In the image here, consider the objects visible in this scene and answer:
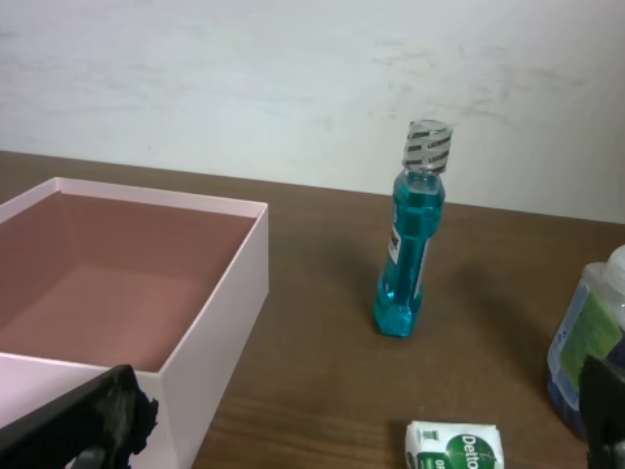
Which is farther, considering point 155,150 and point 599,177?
point 155,150

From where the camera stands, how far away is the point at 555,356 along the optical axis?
0.992 feet

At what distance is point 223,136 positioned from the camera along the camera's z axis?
623 millimetres

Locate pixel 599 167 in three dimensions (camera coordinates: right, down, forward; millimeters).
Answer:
(395, -92, 550)

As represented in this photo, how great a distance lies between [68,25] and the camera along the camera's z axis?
0.58 meters

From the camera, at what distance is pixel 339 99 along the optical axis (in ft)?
1.87

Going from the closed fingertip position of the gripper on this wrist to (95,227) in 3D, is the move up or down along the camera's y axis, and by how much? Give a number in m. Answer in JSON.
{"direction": "up", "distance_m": 0.041}

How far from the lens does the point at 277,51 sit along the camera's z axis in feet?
1.82

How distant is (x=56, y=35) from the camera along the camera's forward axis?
0.59 m

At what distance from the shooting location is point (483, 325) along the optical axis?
1.232ft

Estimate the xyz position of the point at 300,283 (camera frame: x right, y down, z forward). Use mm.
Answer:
(-11, 48, 420)

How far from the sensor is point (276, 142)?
61.4 cm

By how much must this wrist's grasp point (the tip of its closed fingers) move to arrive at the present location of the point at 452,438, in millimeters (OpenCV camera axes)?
(75, 84, 145)

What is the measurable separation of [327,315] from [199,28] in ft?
1.37

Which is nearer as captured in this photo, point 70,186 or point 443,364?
point 443,364

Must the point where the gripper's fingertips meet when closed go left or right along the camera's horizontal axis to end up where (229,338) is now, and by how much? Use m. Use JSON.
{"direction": "left", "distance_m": 0.064}

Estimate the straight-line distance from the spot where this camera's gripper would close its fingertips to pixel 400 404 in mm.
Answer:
227

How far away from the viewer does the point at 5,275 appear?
13.58 inches

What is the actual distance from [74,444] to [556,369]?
0.32m

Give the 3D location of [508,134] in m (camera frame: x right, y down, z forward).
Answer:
(0.265, -0.135, 0.551)

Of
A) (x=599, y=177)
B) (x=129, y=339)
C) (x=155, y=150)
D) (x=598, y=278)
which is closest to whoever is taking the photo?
(x=598, y=278)

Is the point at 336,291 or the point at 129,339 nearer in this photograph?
the point at 129,339

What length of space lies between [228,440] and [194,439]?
25mm

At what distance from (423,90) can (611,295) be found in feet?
1.23

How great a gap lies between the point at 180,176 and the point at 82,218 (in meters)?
0.26

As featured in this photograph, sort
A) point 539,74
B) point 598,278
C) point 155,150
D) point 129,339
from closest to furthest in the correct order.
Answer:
point 598,278
point 129,339
point 539,74
point 155,150

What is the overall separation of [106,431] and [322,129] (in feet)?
1.80
